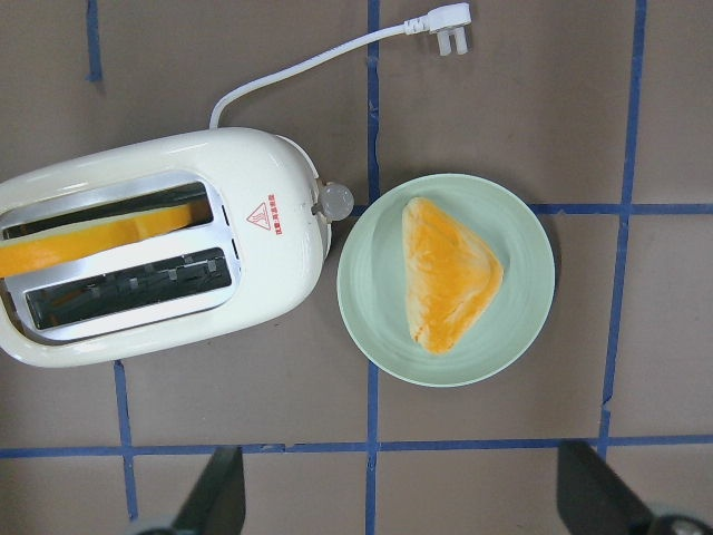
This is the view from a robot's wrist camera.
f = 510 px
1. Is the spot at pixel (114, 96) in excess of 19 centimetres from the lens?
Yes
2. From this vantage point, how far off is the spot at pixel (601, 475)? [cm] Just the number.
12.3
3. Depth reading at the spot at pixel (56, 122)? [cm] Just the number.
45.5
4. Under 35 centimetres from the camera, the spot at pixel (30, 79)?
No
5. Let me know the depth of the spot at pixel (622, 352). [cm] Just the number.
51.4
6. camera to the spot at pixel (432, 290) distance pls
[cm] Just the number.
44.8
